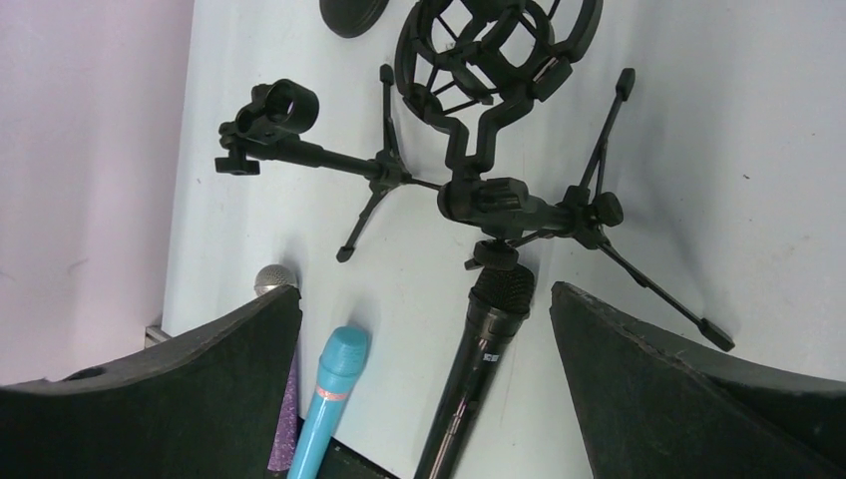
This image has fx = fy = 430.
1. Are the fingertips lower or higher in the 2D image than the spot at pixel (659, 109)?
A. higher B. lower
B.
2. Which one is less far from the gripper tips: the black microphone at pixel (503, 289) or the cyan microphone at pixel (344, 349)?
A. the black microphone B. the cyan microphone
A.
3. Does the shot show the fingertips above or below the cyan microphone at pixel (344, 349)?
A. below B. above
B.
